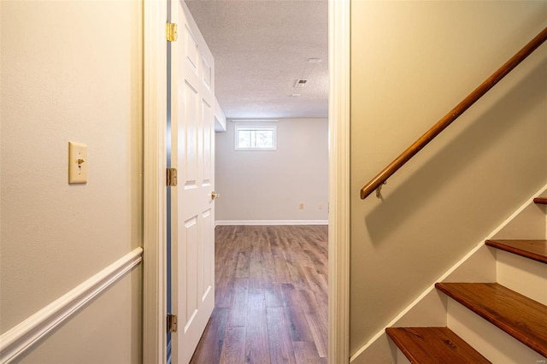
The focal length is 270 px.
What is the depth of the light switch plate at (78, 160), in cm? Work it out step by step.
Edges: (78, 142), (77, 184)
Real size ≈ 11.9 cm
Apparent size = √((78 − 77)² + (184 − 142)²) = 42 px
Distance from the camera = focal length × real size ÷ apparent size = 270 × 11.9 ÷ 42 = 76.5 cm
